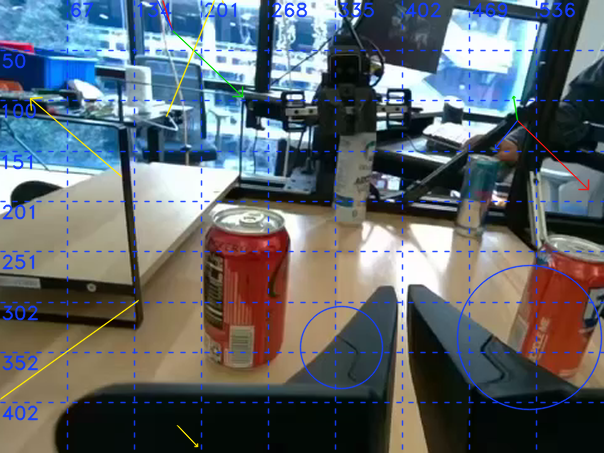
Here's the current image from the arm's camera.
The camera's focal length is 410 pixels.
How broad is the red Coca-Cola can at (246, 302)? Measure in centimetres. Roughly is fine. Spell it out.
six centimetres
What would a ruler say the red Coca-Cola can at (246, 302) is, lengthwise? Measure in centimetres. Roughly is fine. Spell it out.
thirteen centimetres
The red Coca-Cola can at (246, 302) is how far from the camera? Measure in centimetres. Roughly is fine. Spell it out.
thirty centimetres
